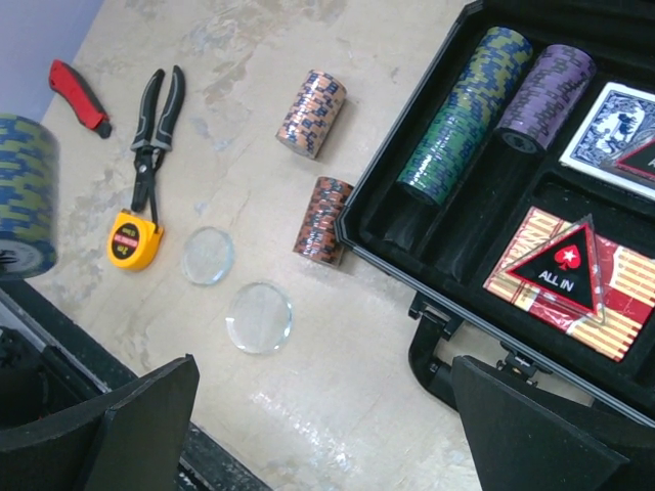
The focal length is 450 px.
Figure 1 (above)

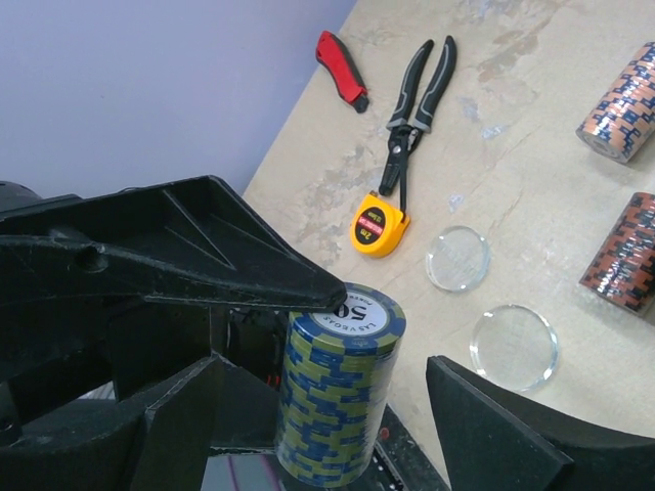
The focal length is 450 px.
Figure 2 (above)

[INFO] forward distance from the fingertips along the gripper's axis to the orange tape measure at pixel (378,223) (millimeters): 261
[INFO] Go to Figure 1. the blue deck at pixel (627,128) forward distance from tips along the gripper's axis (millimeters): 184
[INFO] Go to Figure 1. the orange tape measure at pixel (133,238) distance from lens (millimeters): 462
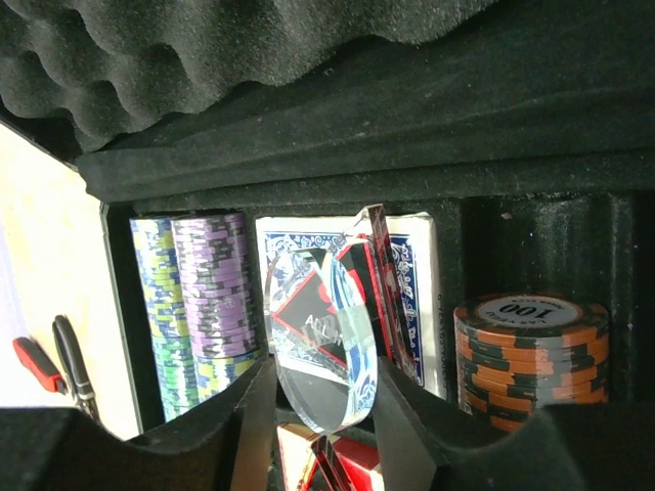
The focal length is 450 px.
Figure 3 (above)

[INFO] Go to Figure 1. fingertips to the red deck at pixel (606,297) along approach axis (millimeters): 96
